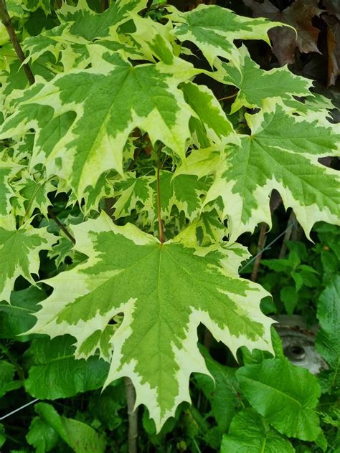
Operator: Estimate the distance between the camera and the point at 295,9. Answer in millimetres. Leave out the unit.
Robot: 521
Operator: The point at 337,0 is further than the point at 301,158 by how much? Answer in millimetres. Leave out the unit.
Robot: 130
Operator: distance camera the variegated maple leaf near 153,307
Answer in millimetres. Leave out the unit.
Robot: 408
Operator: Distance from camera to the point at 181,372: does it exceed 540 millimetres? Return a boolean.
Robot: False
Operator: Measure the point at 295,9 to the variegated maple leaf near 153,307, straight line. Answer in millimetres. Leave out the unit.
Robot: 262
